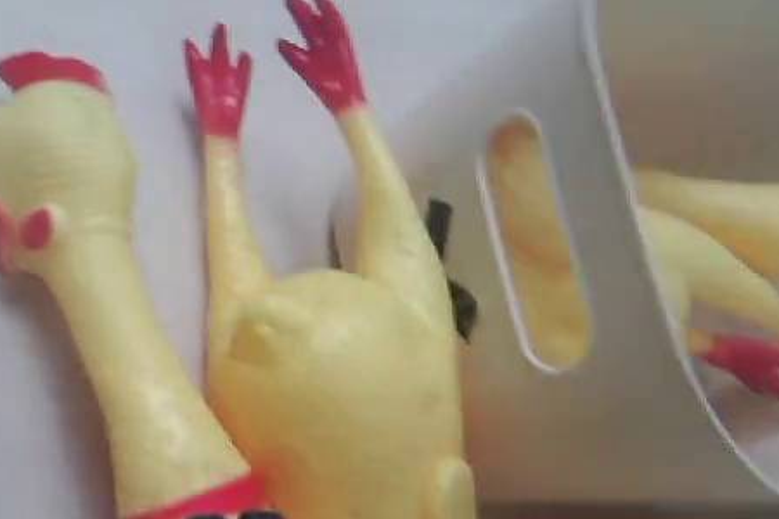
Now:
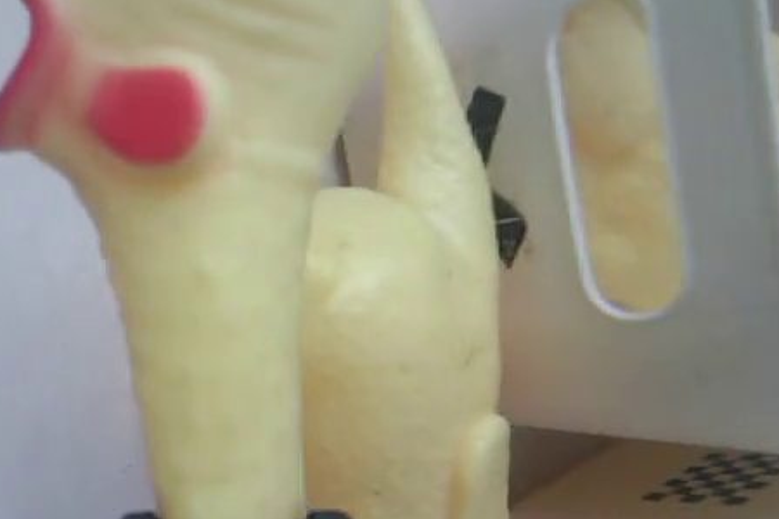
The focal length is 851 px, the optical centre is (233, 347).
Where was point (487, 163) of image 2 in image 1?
[442, 256]
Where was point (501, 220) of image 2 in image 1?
[456, 300]
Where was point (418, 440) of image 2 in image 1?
[387, 468]
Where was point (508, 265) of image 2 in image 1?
[466, 340]
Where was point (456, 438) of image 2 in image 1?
[422, 471]
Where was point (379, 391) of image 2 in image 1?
[352, 420]
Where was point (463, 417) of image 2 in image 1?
[427, 453]
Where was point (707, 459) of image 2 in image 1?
out of view
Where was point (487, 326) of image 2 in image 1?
[445, 380]
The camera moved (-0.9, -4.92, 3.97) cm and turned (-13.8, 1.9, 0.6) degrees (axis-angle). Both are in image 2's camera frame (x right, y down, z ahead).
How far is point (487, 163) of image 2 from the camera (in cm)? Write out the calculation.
Same point in image 1: (442, 256)
Lens distortion: small
Corrected for the turn = (442, 256) rotated by (13.8, -1.9, -0.6) degrees = (421, 38)
Parallax in y = 38 − 163 = -125 px
Pixels from centre = 38 − 347 = -309 px
Depth = (focal length × move down − pixels from centre × move ahead) / parallax = (851 × (-4.92) − (-309) × 3.97) / (-125) = (-4186.92 − (-1226.73)) / (-125) = -2960.19 / (-125) = 23.7 cm
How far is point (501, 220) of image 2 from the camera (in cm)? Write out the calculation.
Same point in image 1: (456, 300)
Lens distortion: small
Corrected for the turn = (456, 300) rotated by (13.8, -1.9, -0.6) degrees = (433, 86)
Parallax in y = 86 − 220 = -134 px
Pixels from centre = 86 − 347 = -261 px
Depth = (focal length × move down − pixels from centre × move ahead) / parallax = (851 × (-4.92) − (-261) × 3.97) / (-134) = (-4186.92 − (-1036.17)) / (-134) = -3150.75 / (-134) = 23.5 cm
